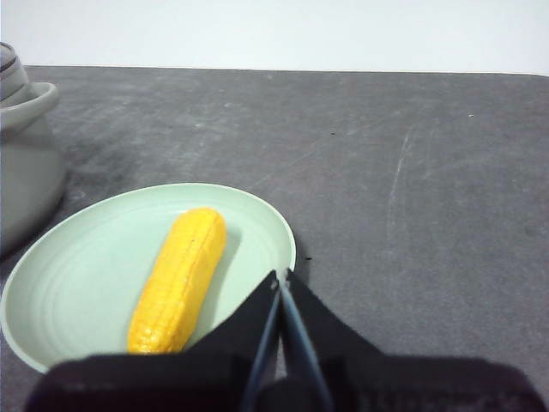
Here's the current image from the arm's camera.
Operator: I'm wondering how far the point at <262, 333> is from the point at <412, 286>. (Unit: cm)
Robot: roughly 22.3 centimetres
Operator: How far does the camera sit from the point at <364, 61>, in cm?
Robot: roughly 72.5 centimetres
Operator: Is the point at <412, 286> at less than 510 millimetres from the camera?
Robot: yes
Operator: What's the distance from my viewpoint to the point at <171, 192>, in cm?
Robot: roughly 35.9 centimetres
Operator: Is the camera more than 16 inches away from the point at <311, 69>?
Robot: yes
